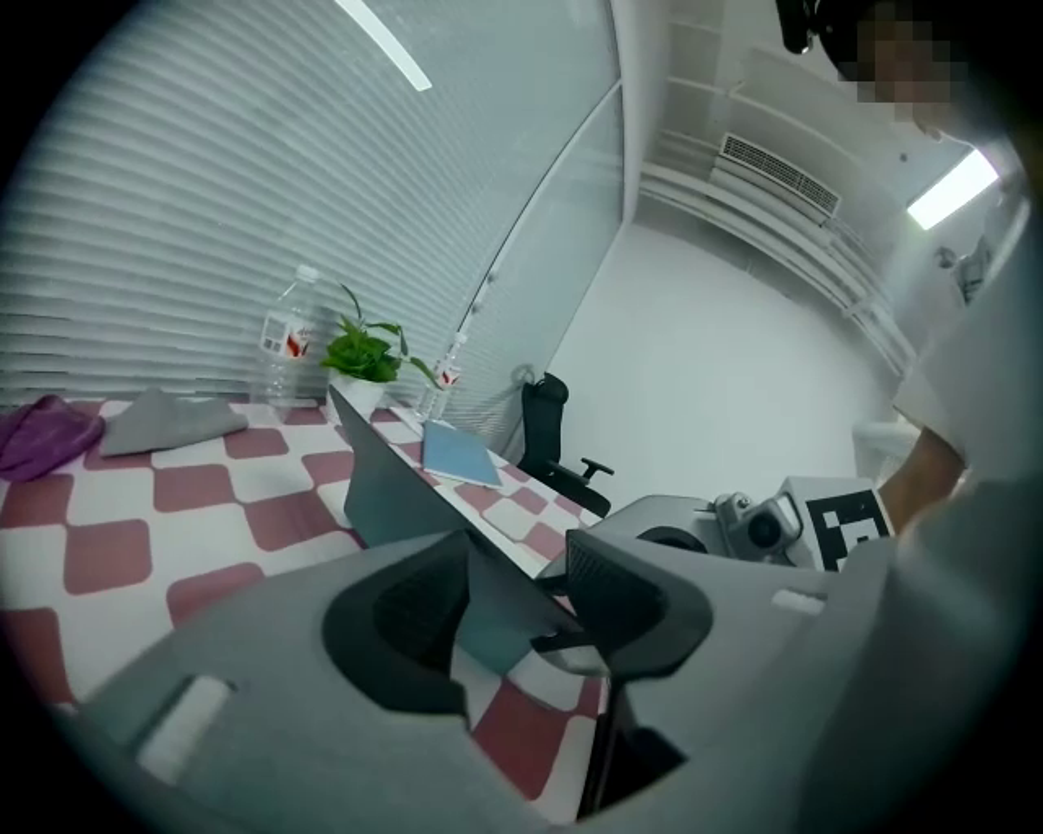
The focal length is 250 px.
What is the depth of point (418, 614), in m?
0.07
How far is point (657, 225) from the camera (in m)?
1.60
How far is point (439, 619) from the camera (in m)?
0.08
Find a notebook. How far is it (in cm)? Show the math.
Pixel: (458, 456)
Edge pixels: (424, 445), (492, 462)
Span in the image = √((492 - 424)² + (462 - 445)²) = 70 px
Physical span ≈ 14.6 cm
Depth = focal length · physical span / span in the image = 250 · 14.6 / 70 = 52.1 cm
